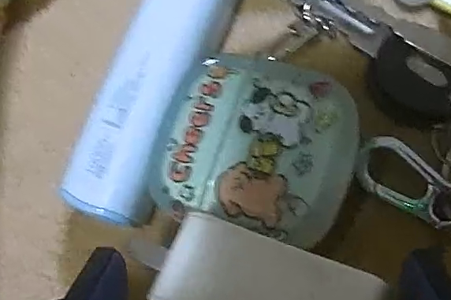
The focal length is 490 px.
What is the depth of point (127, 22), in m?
0.175
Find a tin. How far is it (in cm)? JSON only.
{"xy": [256, 150], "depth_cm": 12.7}
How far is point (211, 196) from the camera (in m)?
0.126
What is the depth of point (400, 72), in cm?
14.4
